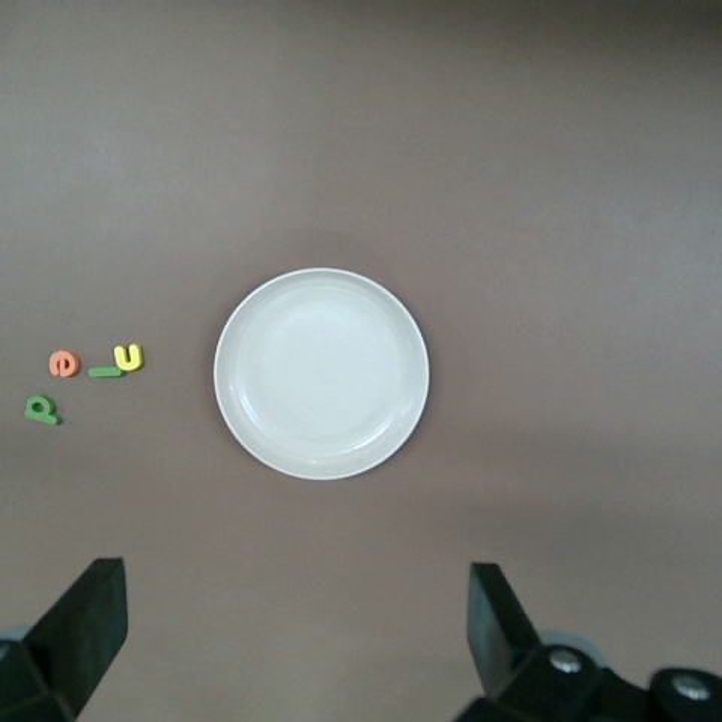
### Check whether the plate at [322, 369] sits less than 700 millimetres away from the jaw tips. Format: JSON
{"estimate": true}

